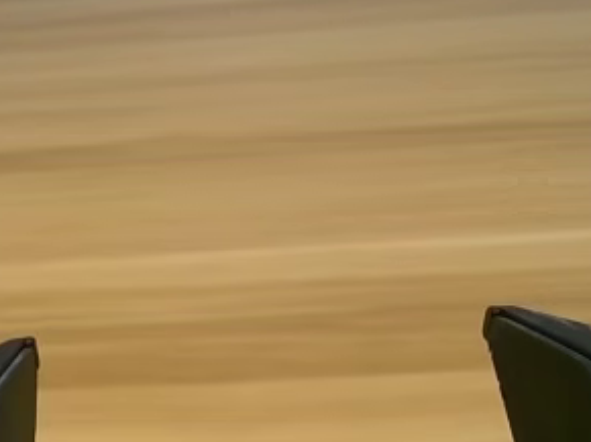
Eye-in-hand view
i need the depth for pixel 68,324
24 centimetres
Give me the depth of pixel 333,253.
28 centimetres
how far is pixel 68,324 from pixel 443,204 in real life
14 centimetres
